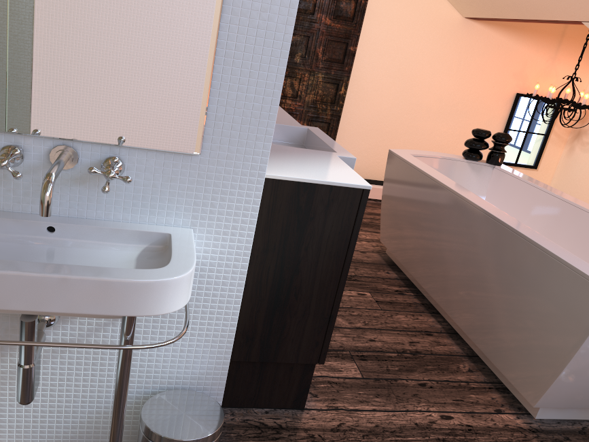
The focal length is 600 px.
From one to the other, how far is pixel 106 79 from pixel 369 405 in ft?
5.01

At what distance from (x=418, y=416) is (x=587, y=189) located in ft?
12.4

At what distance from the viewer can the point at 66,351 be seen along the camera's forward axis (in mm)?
1576

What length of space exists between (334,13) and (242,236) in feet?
11.8

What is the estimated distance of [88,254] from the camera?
1378 mm

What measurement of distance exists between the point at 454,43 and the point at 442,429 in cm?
369

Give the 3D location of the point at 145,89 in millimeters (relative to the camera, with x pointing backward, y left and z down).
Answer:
(-1338, 330, -291)

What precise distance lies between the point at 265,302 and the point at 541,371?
3.52ft

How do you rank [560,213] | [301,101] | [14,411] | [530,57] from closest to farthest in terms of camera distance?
[14,411] < [560,213] < [301,101] < [530,57]

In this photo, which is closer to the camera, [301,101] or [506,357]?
[506,357]

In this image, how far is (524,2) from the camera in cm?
391

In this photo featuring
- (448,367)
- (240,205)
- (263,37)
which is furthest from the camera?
(448,367)

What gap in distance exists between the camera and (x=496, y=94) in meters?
5.27

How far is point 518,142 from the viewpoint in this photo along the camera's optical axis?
5469mm

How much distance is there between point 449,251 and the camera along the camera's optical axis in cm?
291

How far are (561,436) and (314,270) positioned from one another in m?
1.21

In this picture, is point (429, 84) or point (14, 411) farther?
point (429, 84)

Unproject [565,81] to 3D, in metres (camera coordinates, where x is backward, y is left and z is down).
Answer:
(-5.34, -2.37, -1.22)

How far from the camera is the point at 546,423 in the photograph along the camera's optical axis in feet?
7.67

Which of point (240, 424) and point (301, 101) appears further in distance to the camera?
point (301, 101)

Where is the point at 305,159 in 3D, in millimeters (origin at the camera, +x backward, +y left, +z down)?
(-2038, -36, -207)

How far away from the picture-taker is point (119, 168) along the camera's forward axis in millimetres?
1331

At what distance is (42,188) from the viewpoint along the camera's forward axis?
1168 millimetres
